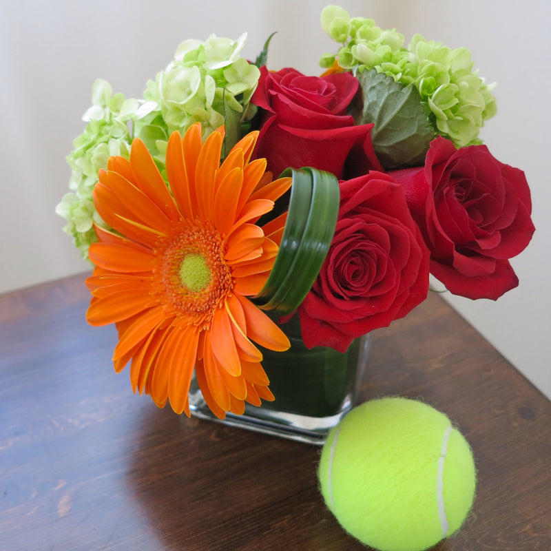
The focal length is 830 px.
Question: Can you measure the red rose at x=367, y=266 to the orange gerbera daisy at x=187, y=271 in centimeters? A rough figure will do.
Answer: 9

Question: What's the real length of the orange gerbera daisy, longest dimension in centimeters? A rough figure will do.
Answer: 13

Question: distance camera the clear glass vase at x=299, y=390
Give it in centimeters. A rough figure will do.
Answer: 43

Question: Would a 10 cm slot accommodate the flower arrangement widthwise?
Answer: no

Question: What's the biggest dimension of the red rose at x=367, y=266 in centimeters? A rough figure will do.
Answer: 7

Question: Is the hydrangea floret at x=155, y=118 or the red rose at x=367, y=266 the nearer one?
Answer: red rose

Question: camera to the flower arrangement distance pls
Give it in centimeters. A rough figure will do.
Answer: 38

